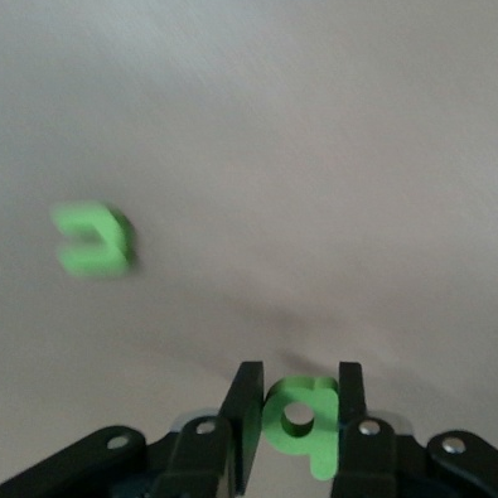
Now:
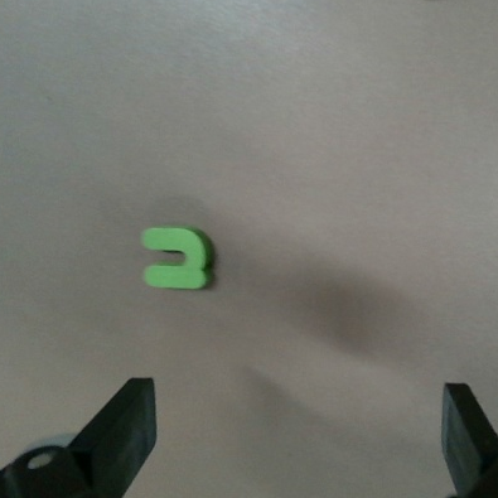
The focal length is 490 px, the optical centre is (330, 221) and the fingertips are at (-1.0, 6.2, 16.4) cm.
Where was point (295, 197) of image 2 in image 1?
[209, 166]
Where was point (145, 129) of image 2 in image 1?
[50, 110]
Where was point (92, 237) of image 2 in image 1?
[7, 229]
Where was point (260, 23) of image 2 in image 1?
out of view
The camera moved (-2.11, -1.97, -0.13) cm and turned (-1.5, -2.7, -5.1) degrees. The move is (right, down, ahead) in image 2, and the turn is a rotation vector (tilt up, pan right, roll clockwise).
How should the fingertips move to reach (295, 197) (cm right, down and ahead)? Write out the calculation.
Same point in image 1: (209, 166)
Lens distortion: small
Without the rotation = (209, 166) rotated by (1.5, 2.7, 5.1) degrees = (239, 144)
Parallax in x = 239 - 295 = -56 px
Pixels from centre = 239 - 330 = -91 px
Depth = (focal length × move right - pixels from centre × move ahead) / parallax = (490 × (-2.11) - (-91) × (-0.13)) / (-56) = (-1033.9 - 11.83) / (-56) = -1045.73 / (-56) = 18.7 cm
Right of the camera = (x - centre x) × depth / focal length = (295 - 330) × 18.7 / 490 = -1.3 cm
Down from the camera = (y - centre y) × depth / focal length = (197 - 221) × 18.7 / 490 = -0.9 cm
From the fingertips = (right, down, depth) - fingertips = (-1.3, -0.9, 18.7) - (-1.0, 6.2, 16.4) = (-0.3, -7.1, 2.3) cm
Between the fingers? no
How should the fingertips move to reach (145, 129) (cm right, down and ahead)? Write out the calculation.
Same point in image 1: (50, 110)
Lens distortion: small
Without the rotation = (50, 110) rotated by (1.5, 2.7, 5.1) degrees = (89, 76)
Parallax in x = 89 - 145 = -56 px
Pixels from centre = 89 - 330 = -241 px
Depth = (focal length × move right - pixels from centre × move ahead) / parallax = (490 × (-2.11) - (-241) × (-0.13)) / (-56) = (-1033.9 - 31.33) / (-56) = -1065.23 / (-56) = 19.0 cm
Right of the camera = (x - centre x) × depth / focal length = (145 - 330) × 19.0 / 490 = -7.2 cm
Down from the camera = (y - centre y) × depth / focal length = (129 - 221) × 19.0 / 490 = -3.6 cm
From the fingertips = (right, down, depth) - fingertips = (-7.2, -3.6, 19.0) - (-1.0, 6.2, 16.4) = (-6.2, -9.8, 2.6) cm
Between the fingers? no
